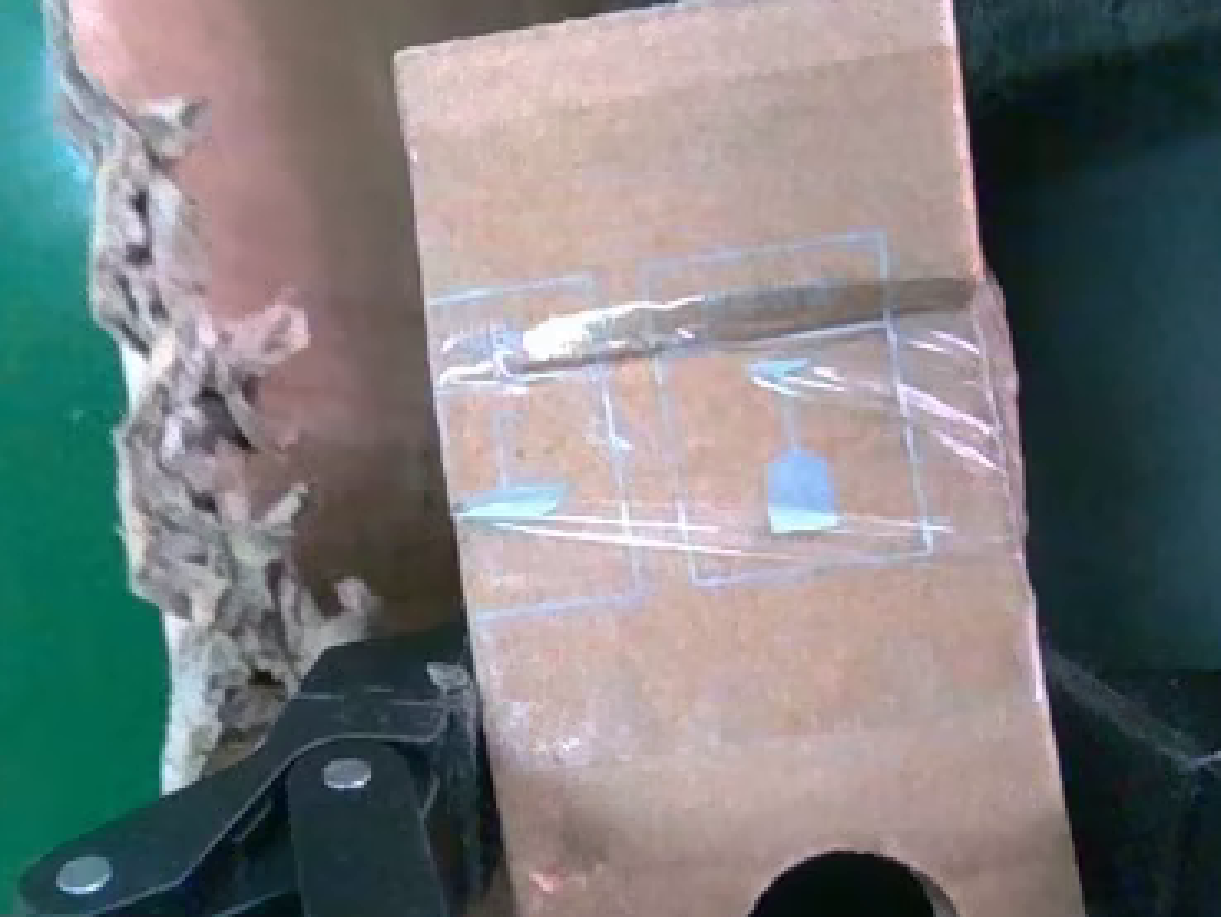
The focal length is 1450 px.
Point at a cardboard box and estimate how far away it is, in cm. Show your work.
Location: (709, 296)
Endpoints: (482, 681), (1028, 596)
Size in the image = √((1028 − 482)² + (681 − 596)²) = 553 px
True size ≈ 5.2 cm
Depth = focal length × true size / size in the image = 1450 × 5.2 / 553 = 13.6 cm
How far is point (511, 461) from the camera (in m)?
0.139
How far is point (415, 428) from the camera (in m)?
0.266
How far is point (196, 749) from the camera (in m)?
0.216
